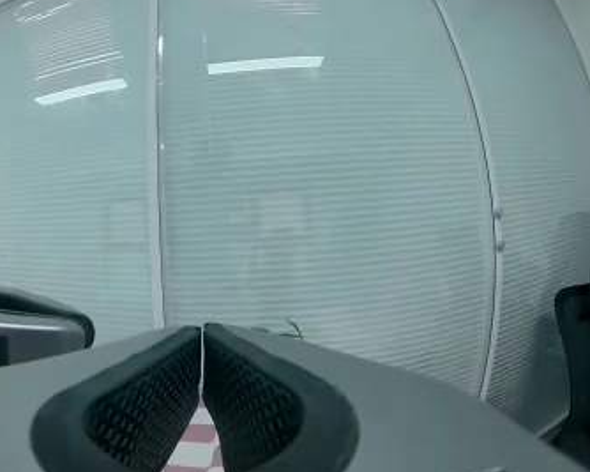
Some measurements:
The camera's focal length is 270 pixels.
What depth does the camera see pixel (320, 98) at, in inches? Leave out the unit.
29.9
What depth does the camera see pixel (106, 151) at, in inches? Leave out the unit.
25.1
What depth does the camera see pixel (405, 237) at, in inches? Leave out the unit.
32.6
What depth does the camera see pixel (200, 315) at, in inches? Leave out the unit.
29.1
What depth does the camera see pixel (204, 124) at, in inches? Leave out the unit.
27.5
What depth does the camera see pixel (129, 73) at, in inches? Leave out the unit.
24.7
